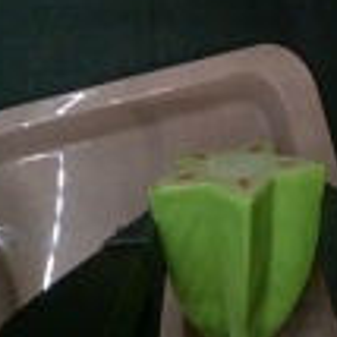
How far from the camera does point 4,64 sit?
195 mm

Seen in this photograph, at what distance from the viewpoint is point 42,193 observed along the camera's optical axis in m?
0.187

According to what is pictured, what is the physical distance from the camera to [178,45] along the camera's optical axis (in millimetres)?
190

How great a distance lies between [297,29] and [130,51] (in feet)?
0.212

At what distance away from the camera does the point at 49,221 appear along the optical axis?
0.186m

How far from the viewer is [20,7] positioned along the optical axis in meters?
0.196

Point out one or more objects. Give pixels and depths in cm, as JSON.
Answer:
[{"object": "salmon-pink board", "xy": [111, 174], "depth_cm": 18.5}]

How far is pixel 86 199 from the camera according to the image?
0.185 m

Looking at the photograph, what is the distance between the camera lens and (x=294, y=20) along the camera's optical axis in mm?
186

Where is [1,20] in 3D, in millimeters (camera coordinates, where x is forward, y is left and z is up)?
(196, 63, 43)

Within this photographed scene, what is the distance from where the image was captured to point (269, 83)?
0.171 meters

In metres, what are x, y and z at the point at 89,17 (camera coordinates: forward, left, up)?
(0.193, 0.030, 0.044)
